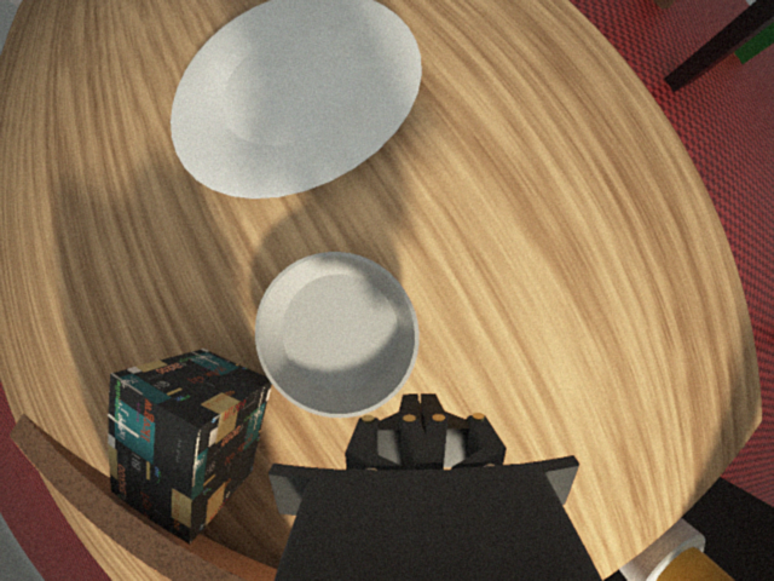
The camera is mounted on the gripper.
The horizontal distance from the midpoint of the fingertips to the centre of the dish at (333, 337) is 5.3cm.
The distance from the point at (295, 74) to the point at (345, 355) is 18.8cm.
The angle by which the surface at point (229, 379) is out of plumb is 0°.
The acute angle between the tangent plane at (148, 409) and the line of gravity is 90°.
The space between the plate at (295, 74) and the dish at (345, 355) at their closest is 3.8cm.
